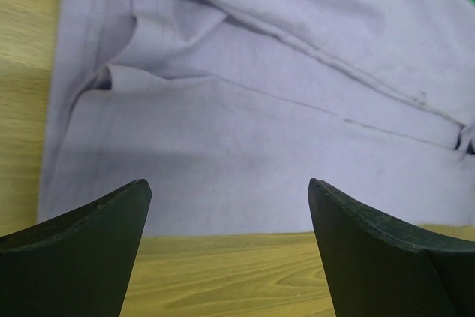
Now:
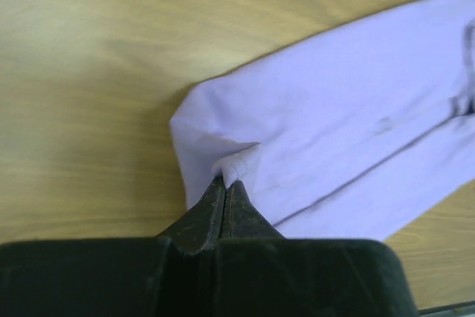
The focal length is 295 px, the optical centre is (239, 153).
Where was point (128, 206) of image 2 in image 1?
out of view
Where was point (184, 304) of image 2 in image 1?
on the gripper
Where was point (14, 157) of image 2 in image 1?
out of view
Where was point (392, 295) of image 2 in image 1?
on the gripper
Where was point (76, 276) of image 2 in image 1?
on the gripper
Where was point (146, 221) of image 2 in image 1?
out of view
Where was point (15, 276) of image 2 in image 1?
on the gripper
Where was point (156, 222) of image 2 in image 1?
out of view
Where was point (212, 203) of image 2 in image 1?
on the gripper
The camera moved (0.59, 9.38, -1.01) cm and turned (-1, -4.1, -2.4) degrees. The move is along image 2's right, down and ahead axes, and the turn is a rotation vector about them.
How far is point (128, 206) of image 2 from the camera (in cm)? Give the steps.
In image 1: out of view, so can't triangulate
Estimated depth ≈ 21.4 cm
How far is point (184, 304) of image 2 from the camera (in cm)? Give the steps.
In image 1: it moves with the camera, so can't triangulate
Estimated depth ≈ 5.1 cm
